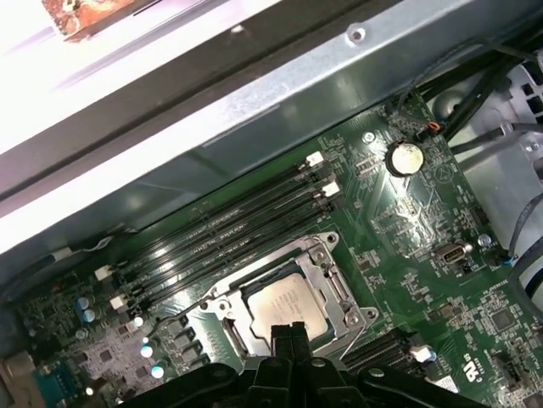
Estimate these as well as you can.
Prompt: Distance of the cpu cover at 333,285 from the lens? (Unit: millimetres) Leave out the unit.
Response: 214

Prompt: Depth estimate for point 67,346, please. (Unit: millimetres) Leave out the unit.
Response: 222

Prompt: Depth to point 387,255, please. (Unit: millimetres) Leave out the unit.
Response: 219

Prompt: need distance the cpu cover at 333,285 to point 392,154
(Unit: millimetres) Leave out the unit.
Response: 91

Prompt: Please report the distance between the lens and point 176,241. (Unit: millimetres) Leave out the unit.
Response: 220

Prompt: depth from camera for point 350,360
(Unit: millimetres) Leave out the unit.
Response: 216

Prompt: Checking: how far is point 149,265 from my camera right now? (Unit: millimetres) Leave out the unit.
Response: 219

